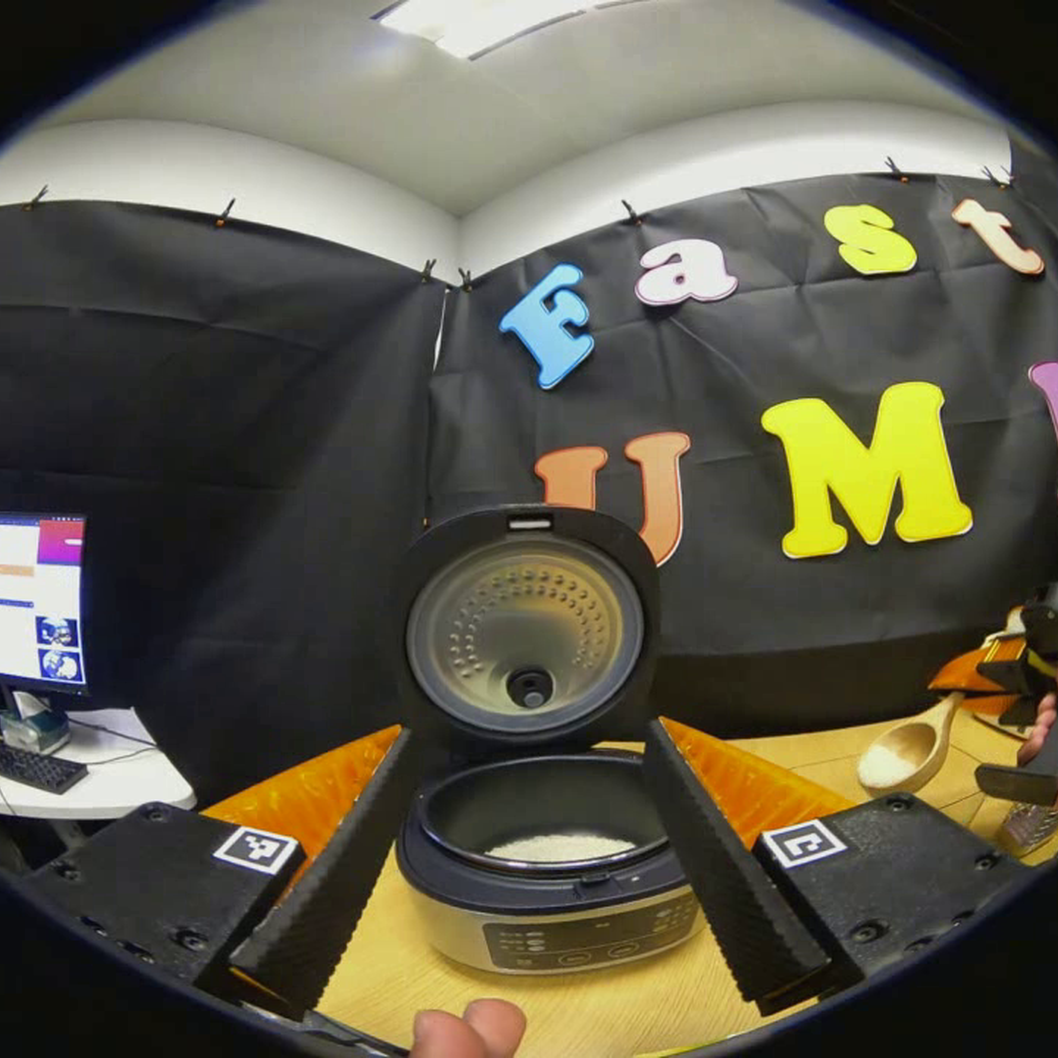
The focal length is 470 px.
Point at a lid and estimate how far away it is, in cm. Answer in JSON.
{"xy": [522, 629], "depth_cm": 36.3}
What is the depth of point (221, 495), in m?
0.72
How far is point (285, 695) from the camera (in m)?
0.76
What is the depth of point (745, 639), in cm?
67.9
